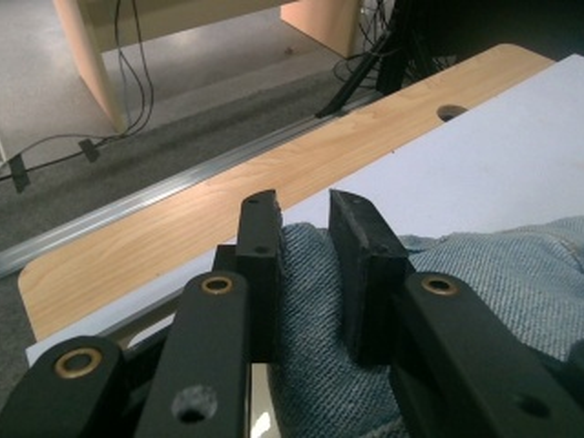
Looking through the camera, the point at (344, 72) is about 1889mm away.
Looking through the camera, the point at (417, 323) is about 69mm away.
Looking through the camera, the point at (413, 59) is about 1621mm away.
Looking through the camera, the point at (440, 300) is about 71mm away.
